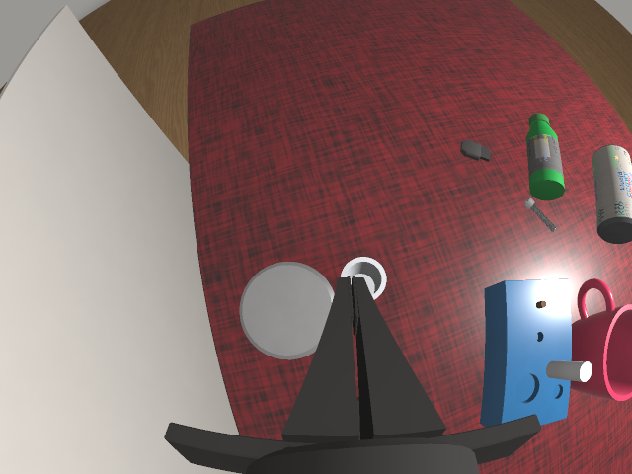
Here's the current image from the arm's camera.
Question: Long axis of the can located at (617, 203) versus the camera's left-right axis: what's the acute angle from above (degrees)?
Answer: approximately 68°

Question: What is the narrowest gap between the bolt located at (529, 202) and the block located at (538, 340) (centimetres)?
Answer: approximately 7 cm

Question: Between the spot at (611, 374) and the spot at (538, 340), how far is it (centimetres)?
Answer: approximately 14 cm

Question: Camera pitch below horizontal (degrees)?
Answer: approximately 70°

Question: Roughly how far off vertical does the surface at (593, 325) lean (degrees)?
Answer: approximately 3°

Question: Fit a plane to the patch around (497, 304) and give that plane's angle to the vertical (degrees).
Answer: approximately 0°

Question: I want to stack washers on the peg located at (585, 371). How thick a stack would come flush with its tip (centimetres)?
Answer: approximately 5 cm

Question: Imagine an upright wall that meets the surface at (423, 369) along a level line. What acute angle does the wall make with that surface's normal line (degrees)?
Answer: approximately 0°

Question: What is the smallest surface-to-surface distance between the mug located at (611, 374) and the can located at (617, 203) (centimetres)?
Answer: approximately 9 cm

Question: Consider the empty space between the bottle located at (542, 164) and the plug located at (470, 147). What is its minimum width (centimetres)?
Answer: approximately 5 cm

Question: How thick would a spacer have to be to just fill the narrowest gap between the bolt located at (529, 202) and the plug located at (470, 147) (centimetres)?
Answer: approximately 7 cm

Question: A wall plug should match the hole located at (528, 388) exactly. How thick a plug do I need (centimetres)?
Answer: approximately 3 cm

